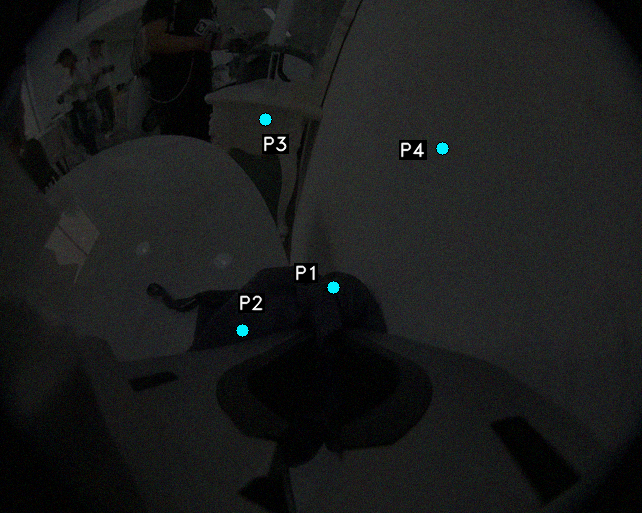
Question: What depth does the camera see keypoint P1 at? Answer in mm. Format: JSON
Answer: {"result_mm": 112}

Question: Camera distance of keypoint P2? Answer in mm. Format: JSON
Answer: {"result_mm": 101}

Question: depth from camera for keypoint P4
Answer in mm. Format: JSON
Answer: {"result_mm": 56}

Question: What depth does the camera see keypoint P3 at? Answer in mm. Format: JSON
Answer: {"result_mm": 499}

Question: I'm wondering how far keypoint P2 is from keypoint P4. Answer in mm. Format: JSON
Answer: {"result_mm": 157}

